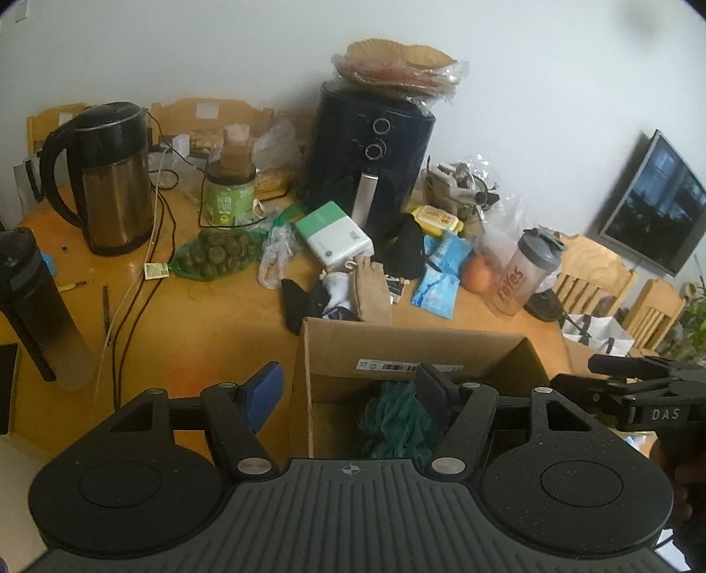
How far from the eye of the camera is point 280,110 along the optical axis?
86.4cm

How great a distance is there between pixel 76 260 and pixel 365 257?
0.555m

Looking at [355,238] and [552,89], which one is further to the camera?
[552,89]

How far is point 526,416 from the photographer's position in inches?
3.29

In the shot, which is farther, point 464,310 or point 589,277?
point 589,277

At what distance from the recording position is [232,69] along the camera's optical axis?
76.0 cm

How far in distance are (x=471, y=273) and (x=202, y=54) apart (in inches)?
37.97

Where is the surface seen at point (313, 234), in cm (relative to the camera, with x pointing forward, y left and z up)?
(59.1, 6.7, 10.8)

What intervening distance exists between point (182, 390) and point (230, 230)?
11.73 inches

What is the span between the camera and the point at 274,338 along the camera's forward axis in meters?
0.470

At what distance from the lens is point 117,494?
0.042 metres

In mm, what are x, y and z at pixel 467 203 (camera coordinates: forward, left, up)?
(708, -274, 209)

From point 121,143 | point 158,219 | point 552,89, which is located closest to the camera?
point 121,143

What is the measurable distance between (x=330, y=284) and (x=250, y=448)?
44.7 centimetres

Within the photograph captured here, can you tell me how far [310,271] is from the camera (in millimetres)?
586

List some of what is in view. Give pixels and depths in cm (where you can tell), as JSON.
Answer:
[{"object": "crumpled teal cloth", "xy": [397, 419], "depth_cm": 31.1}, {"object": "open cardboard box", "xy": [411, 335], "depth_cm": 31.8}, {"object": "tall dark bottle", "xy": [31, 304]}, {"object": "black sock", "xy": [296, 304], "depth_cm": 50.8}, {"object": "shaker bottle", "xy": [525, 273], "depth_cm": 54.5}, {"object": "steel kettle", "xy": [115, 176], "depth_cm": 41.3}]

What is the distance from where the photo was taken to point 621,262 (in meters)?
0.740

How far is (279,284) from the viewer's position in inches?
21.35
